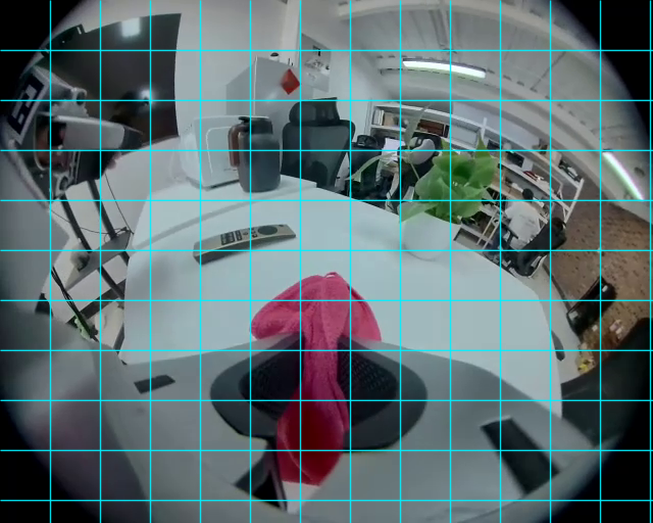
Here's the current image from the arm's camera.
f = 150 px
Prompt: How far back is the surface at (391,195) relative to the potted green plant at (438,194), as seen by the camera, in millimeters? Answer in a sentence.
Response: The distance from the camera to the surface at (391,195) minus the distance to the potted green plant at (438,194) comes out to 1342 millimeters.

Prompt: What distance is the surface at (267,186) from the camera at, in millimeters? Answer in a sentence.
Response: The camera is separated from the surface at (267,186) by 434 millimeters.

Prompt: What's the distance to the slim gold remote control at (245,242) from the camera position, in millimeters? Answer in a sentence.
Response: The distance between the lens and the slim gold remote control at (245,242) is 227 millimeters.

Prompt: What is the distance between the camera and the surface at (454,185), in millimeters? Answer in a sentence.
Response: The surface at (454,185) lies at roughly 155 millimeters from the camera.

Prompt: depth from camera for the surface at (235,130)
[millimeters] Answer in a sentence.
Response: Seen from the camera, the surface at (235,130) lies at a depth of 282 millimeters.

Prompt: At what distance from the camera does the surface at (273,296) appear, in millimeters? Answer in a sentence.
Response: The surface at (273,296) has a depth from the camera of 172 millimeters.

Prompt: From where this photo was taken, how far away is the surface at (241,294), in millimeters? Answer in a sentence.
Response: The distance from the camera to the surface at (241,294) comes out to 169 millimeters.

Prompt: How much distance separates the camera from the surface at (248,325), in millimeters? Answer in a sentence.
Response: The surface at (248,325) lies at roughly 141 millimeters from the camera.

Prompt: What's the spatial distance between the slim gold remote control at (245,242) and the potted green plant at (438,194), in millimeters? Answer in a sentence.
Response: The distance from the slim gold remote control at (245,242) to the potted green plant at (438,194) is 298 millimeters.

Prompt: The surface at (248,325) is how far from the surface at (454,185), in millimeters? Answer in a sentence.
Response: The actual distance between the surface at (454,185) and the surface at (248,325) is close to 300 millimeters.

